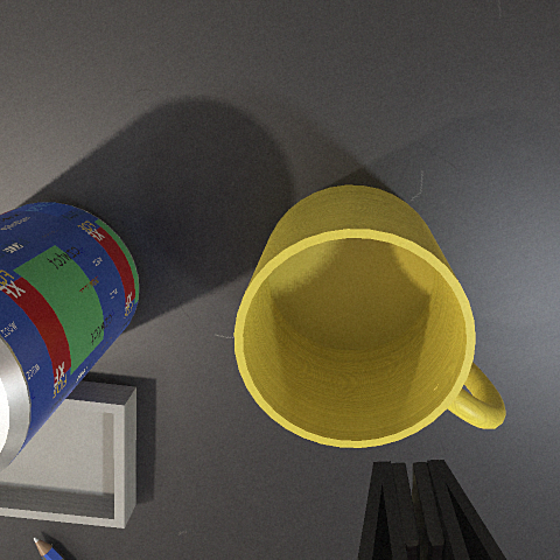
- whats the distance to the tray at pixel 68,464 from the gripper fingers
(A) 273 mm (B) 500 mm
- (A) 273 mm
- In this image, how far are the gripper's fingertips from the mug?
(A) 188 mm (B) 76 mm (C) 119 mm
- (A) 188 mm
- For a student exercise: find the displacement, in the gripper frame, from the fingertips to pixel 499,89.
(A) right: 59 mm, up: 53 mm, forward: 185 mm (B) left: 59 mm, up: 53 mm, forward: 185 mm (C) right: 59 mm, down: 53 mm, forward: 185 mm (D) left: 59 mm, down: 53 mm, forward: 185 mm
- (A) right: 59 mm, up: 53 mm, forward: 185 mm
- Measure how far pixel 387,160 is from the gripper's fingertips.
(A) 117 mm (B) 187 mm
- (B) 187 mm
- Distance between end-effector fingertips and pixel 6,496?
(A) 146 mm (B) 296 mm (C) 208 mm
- (B) 296 mm
